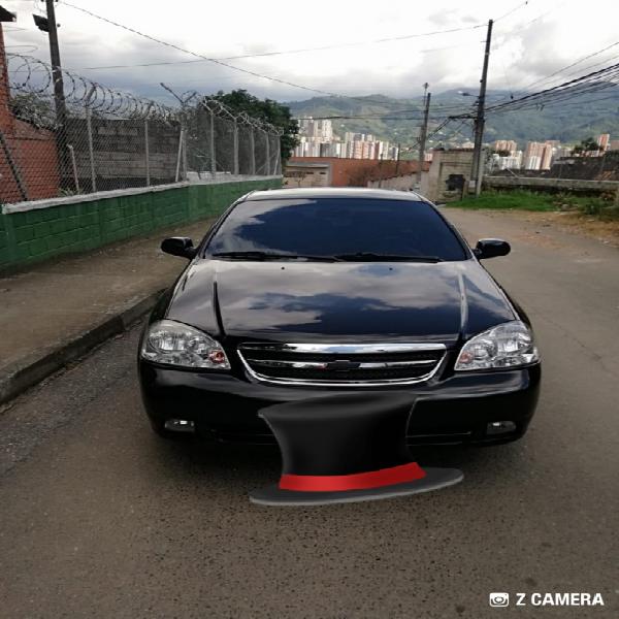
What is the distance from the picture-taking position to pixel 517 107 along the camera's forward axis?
2662 cm

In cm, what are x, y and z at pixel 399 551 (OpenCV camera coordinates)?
(37, 99, 226)

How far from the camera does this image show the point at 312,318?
2.58m

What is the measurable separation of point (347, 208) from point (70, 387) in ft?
7.81

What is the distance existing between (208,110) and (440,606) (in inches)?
528

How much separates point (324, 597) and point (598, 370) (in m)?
3.35

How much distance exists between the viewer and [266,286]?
9.73 feet

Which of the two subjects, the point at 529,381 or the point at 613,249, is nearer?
the point at 529,381

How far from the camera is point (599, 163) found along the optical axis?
3547 centimetres

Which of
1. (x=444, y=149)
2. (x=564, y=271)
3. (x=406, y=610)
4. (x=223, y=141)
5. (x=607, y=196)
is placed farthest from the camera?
(x=444, y=149)

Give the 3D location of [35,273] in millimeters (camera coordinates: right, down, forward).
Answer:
(-3469, -451, 6965)

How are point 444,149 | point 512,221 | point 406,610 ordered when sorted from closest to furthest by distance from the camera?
1. point 406,610
2. point 512,221
3. point 444,149

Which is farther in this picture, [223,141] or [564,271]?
[223,141]

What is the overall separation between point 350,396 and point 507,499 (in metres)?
0.96

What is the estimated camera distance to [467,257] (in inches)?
142

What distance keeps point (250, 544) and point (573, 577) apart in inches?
50.3

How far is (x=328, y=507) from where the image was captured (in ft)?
8.35

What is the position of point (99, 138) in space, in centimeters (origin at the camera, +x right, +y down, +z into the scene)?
(-355, -288, 929)

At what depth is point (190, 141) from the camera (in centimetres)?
1345

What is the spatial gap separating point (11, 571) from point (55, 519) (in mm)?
328

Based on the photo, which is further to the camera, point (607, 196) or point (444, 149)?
point (444, 149)

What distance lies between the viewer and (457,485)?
2.73 m

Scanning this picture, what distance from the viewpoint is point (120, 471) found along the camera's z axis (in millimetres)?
2826
